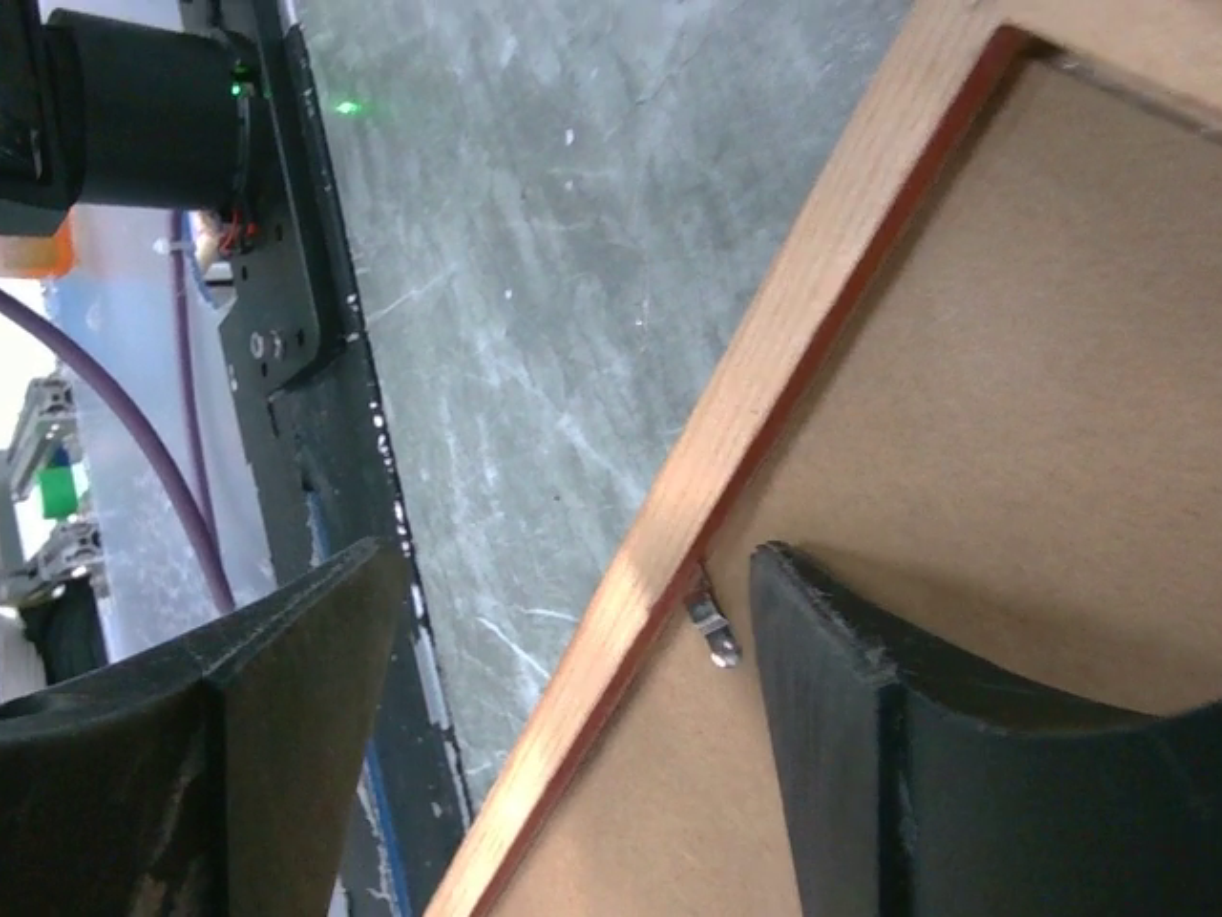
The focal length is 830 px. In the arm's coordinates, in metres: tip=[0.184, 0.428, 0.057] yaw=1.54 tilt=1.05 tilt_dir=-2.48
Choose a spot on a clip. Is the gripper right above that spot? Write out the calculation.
Clip: pixel (711, 627)
Spot straight below the gripper: (659, 539)
Offset right in the image ≈ 0.007 m
Offset up in the image ≈ -0.019 m
Image right, in the arm's axes = (cos(yaw), sin(yaw)) = (cos(1.54), sin(1.54)) = (0.031, 1.000)
Image up, in the arm's axes = (-sin(yaw), cos(yaw)) = (-1.000, 0.031)
Move = offset right × image right + offset up × image up = 0.007 × (0.031, 1.000) + (-0.019) × (-1.000, 0.031) = (0.019, 0.006) m
New position = tip + move = (0.184, 0.428) + (0.019, 0.006) = (0.203, 0.434) m
Distance to move = √(0.019² + 0.006²) = 0.01992 m
Lined up (within 0.02 m)? 0.01992 < 0.02, so yes
